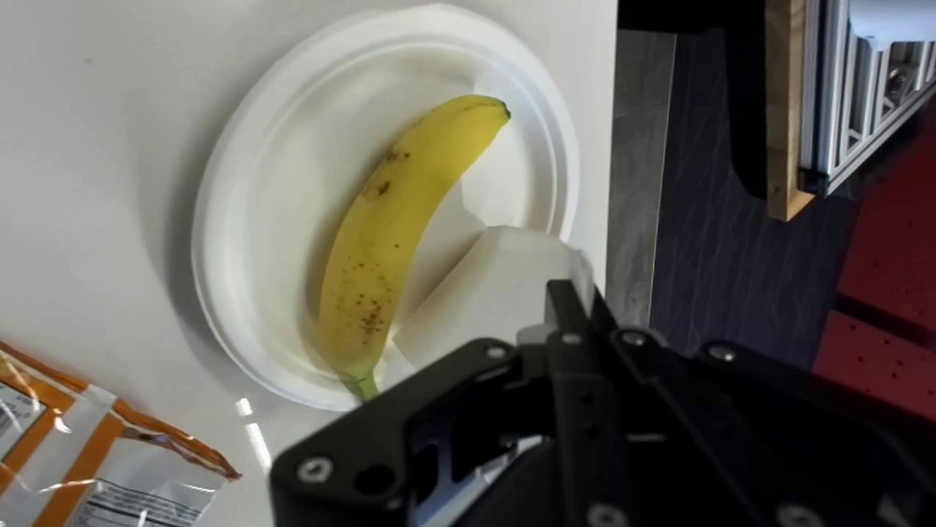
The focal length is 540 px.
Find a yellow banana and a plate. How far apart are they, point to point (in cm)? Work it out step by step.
Yellow banana: pixel (387, 227), depth: about 26.1 cm
Plate: pixel (208, 241), depth: about 23.3 cm
Difference across the image: about 7.4 cm
Depth difference = 26.1 - 23.3 = 2.8 cm
Distance = sqrt(difference across the image^2 + depth difference^2) = sqrt(7.4^2 + 2.8^2) = 7.9 cm
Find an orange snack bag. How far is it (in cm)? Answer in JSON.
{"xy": [110, 454], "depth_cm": 22.4}
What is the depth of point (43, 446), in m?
0.211
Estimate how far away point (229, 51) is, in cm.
22.5
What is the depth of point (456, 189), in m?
0.312
